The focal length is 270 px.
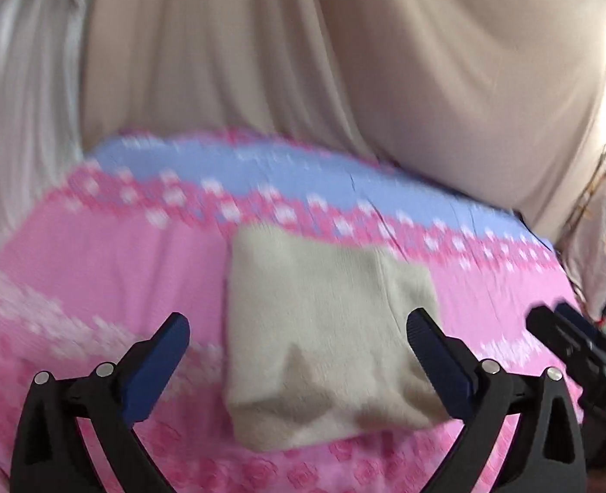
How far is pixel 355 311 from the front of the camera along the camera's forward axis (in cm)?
31.2

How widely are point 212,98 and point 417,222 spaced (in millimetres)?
538

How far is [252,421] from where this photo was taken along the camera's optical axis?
0.646 ft

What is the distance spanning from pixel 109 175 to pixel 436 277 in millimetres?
653

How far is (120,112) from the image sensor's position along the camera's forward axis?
17.59 inches

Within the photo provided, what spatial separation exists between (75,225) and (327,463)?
1.587 ft

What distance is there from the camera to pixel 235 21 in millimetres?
375

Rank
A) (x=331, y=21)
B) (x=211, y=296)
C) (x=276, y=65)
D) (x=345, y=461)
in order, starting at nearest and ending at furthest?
(x=345, y=461) → (x=211, y=296) → (x=331, y=21) → (x=276, y=65)

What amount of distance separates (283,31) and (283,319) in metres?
0.51

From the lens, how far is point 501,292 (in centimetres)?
46.5

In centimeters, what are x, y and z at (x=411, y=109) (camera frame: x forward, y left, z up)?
(48.7, -23.7, 29.1)

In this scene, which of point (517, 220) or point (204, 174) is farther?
point (517, 220)

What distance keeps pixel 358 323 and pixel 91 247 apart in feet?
1.26

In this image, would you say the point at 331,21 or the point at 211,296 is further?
the point at 331,21

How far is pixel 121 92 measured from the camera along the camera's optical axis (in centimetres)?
40.9

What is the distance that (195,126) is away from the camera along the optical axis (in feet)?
1.87

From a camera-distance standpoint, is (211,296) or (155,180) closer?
(211,296)

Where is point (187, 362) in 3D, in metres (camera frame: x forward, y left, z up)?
(0.247, 0.123, -0.126)

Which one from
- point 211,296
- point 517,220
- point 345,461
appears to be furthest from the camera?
point 517,220

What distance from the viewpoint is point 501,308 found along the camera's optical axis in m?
0.43

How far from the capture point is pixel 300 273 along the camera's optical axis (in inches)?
13.58

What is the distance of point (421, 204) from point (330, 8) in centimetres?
48.4

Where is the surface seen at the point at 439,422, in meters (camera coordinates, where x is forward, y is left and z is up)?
(0.221, -0.152, -0.197)
